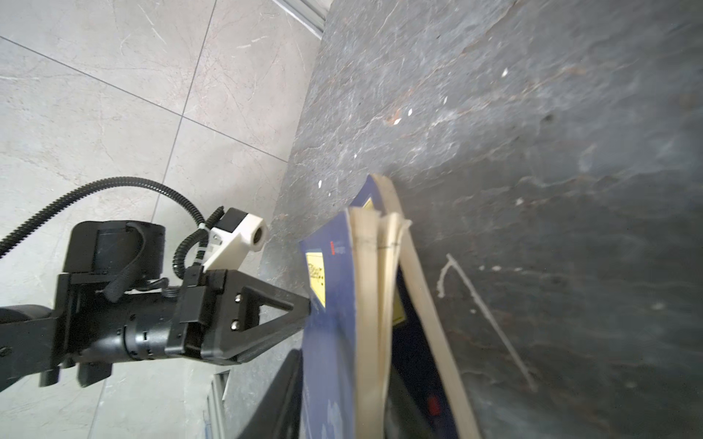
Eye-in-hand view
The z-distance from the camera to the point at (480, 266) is 137 millimetres.
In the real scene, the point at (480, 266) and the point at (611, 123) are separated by 80 millimetres, point to point.
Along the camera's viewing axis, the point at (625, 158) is 101 millimetres out.
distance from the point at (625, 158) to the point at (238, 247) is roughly 282 millimetres
